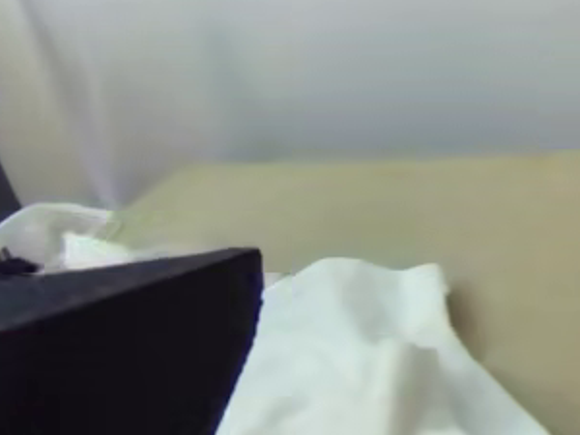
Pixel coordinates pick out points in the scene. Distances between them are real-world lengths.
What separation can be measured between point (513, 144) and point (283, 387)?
17.51 inches

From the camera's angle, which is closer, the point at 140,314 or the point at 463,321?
the point at 140,314

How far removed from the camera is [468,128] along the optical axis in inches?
29.10

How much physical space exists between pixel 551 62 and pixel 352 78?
0.872 ft

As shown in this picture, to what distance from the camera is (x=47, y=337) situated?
0.212 feet

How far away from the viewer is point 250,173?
90.0 cm

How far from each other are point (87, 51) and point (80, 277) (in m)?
1.18

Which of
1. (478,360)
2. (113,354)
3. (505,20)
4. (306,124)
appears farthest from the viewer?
(306,124)

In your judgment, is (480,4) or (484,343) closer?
(484,343)

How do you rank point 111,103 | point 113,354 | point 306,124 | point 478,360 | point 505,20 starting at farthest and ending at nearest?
point 111,103
point 306,124
point 505,20
point 478,360
point 113,354

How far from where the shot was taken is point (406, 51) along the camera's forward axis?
73.5 centimetres

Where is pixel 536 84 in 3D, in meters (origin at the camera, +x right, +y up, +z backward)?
(0.256, 0.138, -0.649)

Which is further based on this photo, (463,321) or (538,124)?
(538,124)

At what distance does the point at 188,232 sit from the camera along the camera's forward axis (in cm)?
79.1

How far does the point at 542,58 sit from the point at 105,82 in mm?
818

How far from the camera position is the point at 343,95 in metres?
0.83

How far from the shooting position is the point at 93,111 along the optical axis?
4.143 feet

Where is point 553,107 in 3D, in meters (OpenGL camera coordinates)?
(0.275, 0.113, -0.650)

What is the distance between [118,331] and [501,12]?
2.103 ft

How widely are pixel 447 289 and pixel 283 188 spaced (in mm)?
354

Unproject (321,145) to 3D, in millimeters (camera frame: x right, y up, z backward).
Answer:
(44, 98, -912)

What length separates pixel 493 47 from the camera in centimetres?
65.8

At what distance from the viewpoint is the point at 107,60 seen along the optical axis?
114.0 centimetres
